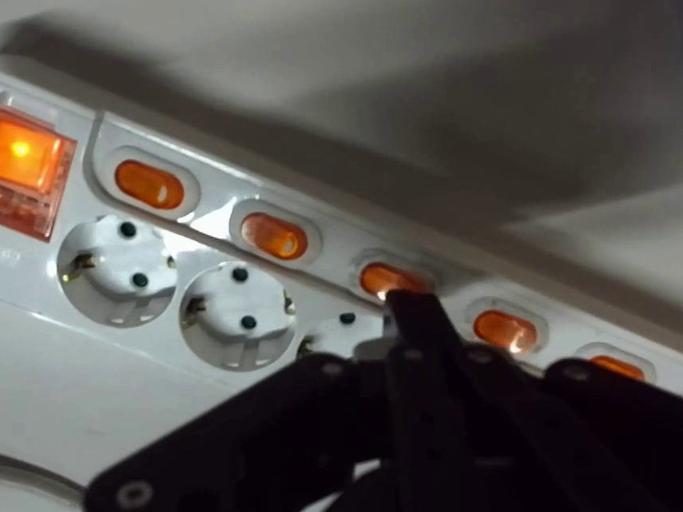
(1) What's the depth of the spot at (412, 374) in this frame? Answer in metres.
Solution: 0.120 metres.
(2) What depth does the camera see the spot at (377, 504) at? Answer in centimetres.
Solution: 8.6 centimetres.
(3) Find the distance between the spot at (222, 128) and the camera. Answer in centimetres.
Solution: 20.9 centimetres.
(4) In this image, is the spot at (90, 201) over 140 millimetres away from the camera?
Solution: Yes.
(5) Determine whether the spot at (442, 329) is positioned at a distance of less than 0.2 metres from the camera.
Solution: Yes.
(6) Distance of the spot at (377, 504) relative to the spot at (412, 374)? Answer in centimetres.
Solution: 3.7 centimetres.
